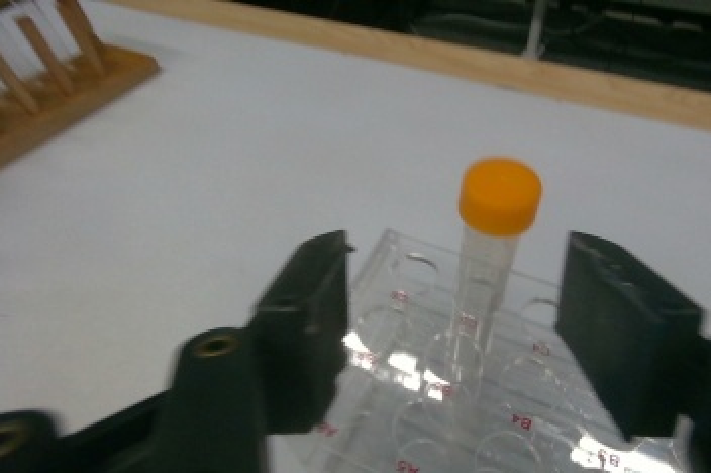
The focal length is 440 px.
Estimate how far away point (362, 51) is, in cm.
45.5
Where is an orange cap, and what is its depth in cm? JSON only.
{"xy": [501, 186], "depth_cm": 11.2}
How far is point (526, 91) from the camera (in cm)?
39.9
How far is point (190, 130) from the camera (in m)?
0.334
